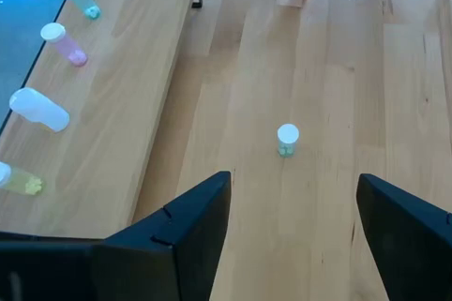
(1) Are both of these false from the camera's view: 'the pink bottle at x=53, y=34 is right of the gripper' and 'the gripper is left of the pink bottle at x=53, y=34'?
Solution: yes
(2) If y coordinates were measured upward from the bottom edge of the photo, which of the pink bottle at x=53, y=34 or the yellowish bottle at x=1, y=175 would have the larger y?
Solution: the pink bottle
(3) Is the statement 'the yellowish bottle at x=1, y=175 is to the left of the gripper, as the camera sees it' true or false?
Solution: true
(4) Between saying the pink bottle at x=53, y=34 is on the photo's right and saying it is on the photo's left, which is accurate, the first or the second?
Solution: the second
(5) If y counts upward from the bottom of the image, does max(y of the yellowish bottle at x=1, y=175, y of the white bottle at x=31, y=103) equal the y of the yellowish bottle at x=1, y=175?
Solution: no
